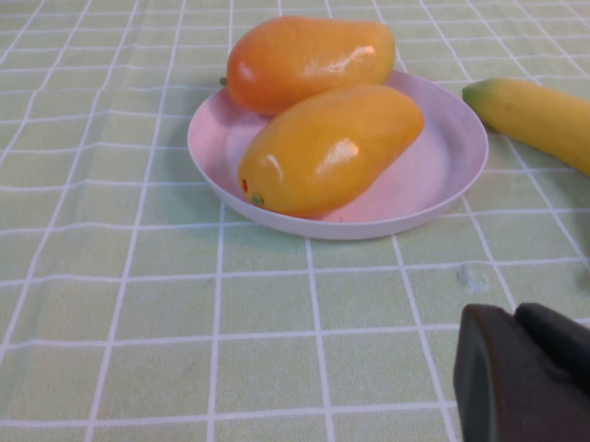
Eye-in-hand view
Give the depth of the spot at pixel 404,147 relative to the camera.
a: 0.213 m b: 0.331 m
b
Quick one: depth of the spot at pixel 359,288?
a: 0.424 m b: 0.284 m c: 0.190 m d: 0.632 m
b
How far are the spot at pixel 404,147 and the spot at pixel 109,30 from each other?
a: 0.181 m b: 0.341 m c: 0.097 m d: 0.641 m
b
Let me know whether the spot at pixel 109,30 is farther from the camera than 1 m.
a: No b: Yes
a
Which sits closer to the camera, the spot at pixel 310,302 or the spot at pixel 59,46, in this frame?
a: the spot at pixel 310,302 b: the spot at pixel 59,46
a
Is the spot at pixel 231,113 located more distant from the camera compared to the spot at pixel 149,216?
a: No b: Yes
b
